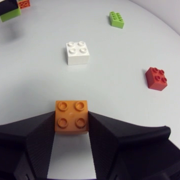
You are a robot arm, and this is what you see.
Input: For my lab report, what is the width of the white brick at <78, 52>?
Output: approx. 0.033 metres
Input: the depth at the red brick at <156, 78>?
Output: approx. 0.142 metres
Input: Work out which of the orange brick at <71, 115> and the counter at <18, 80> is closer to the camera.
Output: the orange brick
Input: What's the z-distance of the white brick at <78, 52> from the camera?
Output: approx. 0.160 metres
